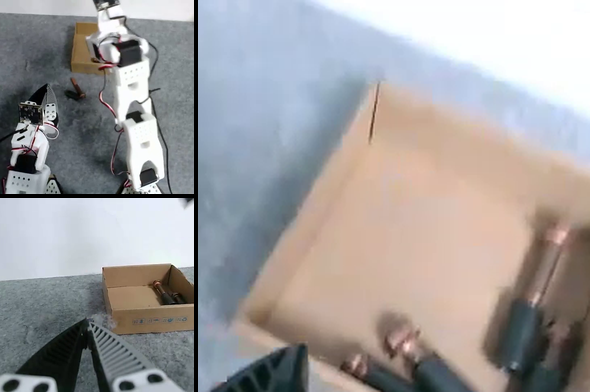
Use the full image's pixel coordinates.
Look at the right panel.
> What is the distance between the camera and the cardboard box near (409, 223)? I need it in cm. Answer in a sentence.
From the lens, the cardboard box near (409, 223) is about 36.3 cm away.
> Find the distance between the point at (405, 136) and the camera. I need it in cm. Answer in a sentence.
The z-distance from the camera to the point at (405, 136) is 36.9 cm.
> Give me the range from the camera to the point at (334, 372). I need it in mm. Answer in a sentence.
From the lens, the point at (334, 372) is about 270 mm away.
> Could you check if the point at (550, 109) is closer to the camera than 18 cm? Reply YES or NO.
NO
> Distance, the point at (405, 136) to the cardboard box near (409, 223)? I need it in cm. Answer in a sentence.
Taking depth into account, the point at (405, 136) and the cardboard box near (409, 223) are 4.9 cm apart.
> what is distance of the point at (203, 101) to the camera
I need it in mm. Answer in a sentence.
The z-distance from the camera to the point at (203, 101) is 391 mm.
